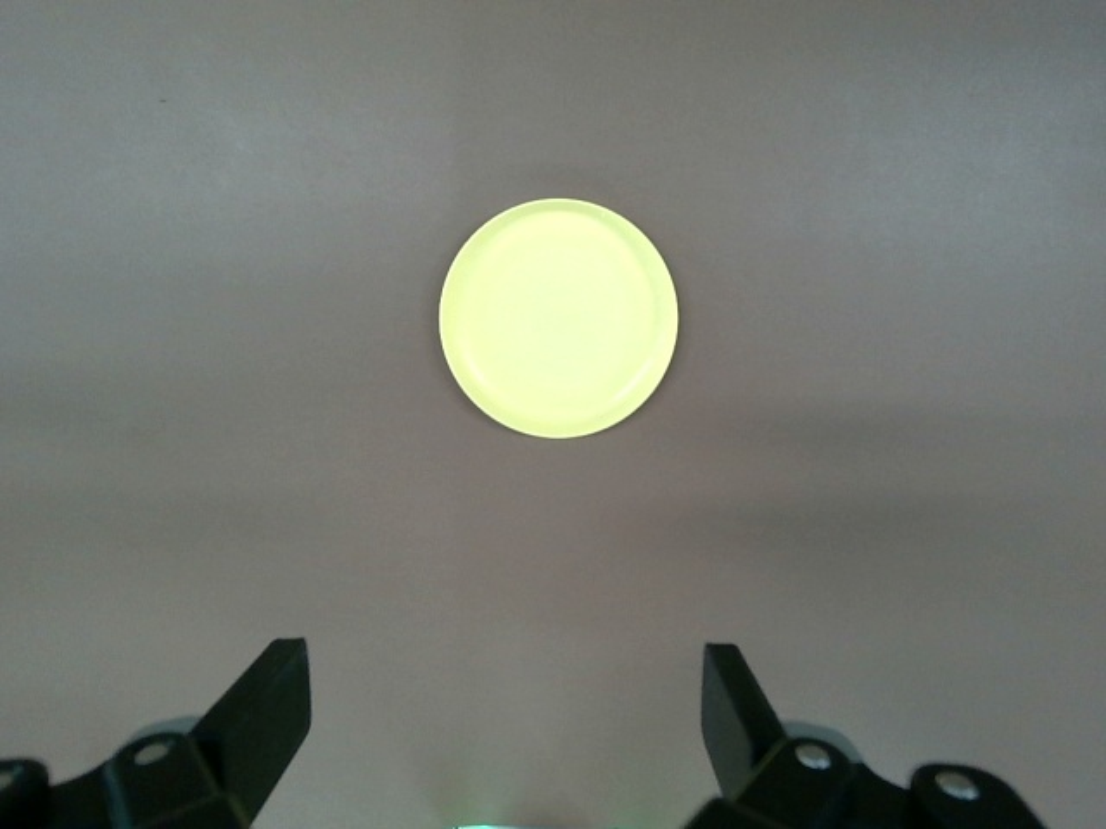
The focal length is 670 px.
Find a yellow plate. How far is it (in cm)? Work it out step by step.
Pixel: (559, 315)
Endpoints: (558, 199), (558, 437)
Size in the image = 437 − 199 = 238 px
Actual size ≈ 18.7 cm
Distance from the camera = focal length × actual size / size in the image = 670 × 18.7 / 238 = 52.6 cm
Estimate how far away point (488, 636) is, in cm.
59.7
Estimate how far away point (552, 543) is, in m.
0.58
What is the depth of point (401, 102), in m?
0.51
